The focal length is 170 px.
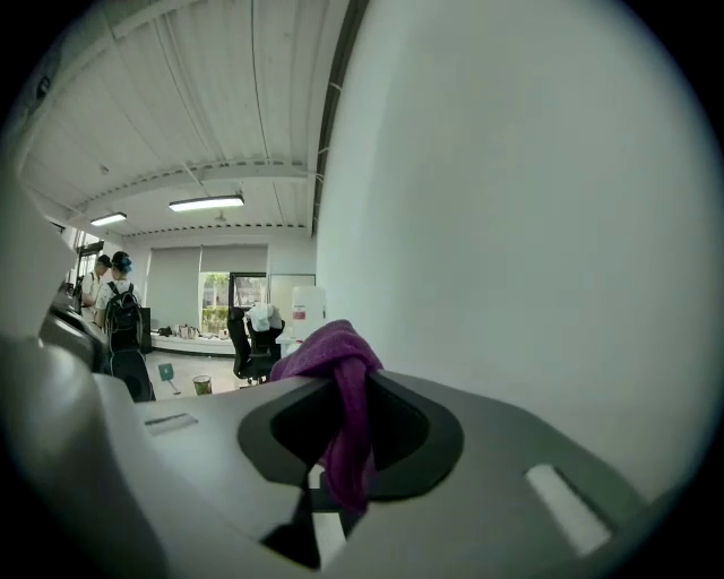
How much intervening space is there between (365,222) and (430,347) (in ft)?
1.002

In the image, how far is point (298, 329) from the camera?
4.149 feet

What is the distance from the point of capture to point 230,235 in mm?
3555

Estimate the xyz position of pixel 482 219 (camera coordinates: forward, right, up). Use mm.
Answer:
(112, 95, 52)

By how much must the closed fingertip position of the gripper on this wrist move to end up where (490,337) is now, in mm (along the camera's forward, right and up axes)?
(1, 105, 14)

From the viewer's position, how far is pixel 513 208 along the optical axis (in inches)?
3.40

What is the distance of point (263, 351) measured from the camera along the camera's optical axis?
2053 millimetres

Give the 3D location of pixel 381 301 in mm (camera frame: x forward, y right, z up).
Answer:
(301, 37, -27)

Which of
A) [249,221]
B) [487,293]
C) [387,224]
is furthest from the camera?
[249,221]

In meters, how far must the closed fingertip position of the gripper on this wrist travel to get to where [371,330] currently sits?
0.249

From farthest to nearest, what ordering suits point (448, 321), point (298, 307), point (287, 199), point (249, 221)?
1. point (249, 221)
2. point (287, 199)
3. point (298, 307)
4. point (448, 321)

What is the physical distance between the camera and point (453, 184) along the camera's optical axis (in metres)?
0.136

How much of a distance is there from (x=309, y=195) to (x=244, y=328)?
6.959 ft

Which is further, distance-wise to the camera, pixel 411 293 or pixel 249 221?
pixel 249 221

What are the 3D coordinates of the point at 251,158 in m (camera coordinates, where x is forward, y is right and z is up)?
(1.659, -1.398, 1.639)

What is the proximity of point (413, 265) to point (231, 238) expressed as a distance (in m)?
4.898

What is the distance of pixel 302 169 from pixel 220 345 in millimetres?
4177

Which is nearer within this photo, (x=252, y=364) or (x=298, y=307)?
(x=298, y=307)

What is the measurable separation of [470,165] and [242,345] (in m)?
2.480

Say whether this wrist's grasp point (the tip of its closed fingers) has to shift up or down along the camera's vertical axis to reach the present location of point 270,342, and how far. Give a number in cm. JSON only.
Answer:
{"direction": "down", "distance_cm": 72.8}

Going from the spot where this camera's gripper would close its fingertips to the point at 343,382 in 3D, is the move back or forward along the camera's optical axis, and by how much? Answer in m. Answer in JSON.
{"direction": "back", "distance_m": 0.021}

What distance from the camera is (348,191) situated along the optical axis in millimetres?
555

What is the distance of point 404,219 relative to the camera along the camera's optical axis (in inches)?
8.79

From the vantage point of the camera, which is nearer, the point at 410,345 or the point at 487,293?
the point at 487,293

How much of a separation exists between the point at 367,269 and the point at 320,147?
6.521ft

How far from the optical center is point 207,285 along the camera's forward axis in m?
3.548

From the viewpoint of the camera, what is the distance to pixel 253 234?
12.195 feet
